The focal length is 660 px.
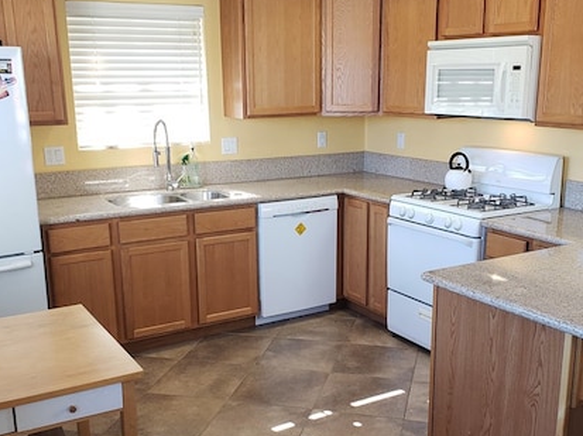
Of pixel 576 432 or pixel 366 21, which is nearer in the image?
pixel 576 432

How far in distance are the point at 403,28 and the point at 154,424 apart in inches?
107

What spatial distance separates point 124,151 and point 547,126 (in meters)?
2.50

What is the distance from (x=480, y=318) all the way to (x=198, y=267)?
6.80 feet

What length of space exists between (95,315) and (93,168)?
980mm

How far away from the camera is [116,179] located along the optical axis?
421cm

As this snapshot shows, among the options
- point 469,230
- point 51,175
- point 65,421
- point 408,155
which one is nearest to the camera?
point 65,421

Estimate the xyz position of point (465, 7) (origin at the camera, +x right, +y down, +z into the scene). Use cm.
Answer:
(96, -116, 371)

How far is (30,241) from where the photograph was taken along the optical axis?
3.33 meters

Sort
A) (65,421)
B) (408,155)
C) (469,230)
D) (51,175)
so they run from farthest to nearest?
1. (408,155)
2. (51,175)
3. (469,230)
4. (65,421)

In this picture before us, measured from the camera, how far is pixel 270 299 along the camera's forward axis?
4216 mm

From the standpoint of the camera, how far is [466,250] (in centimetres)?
337

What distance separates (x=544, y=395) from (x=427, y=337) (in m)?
1.68

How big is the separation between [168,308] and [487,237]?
6.11ft

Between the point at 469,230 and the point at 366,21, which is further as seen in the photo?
the point at 366,21

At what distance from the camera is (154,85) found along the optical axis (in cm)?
430

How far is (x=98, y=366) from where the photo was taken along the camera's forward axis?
73.9 inches

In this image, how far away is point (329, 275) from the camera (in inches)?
173

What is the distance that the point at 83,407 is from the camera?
181 centimetres

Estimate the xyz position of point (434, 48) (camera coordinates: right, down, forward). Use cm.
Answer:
(82, -97, 387)

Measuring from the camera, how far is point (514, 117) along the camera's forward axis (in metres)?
3.46

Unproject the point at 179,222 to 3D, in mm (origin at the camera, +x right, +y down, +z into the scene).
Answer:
(-642, 26, 3837)

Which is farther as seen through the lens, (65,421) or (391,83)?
(391,83)
